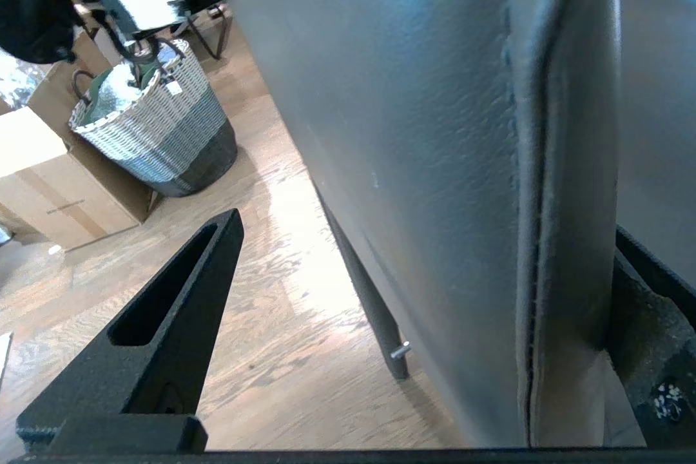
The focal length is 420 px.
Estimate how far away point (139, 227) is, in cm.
138.6
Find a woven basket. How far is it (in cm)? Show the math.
Location: (167, 137)
Edges: (113, 160), (216, 97)
Size in pixels = √((216 - 113)² + (160 - 97)²) = 121 px
Physical size ≈ 37.7 cm
Depth = focal length × physical size / size in pixels = 420 × 37.7 / 121 = 130.9 cm
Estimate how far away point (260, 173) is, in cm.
139.2
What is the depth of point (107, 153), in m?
1.231
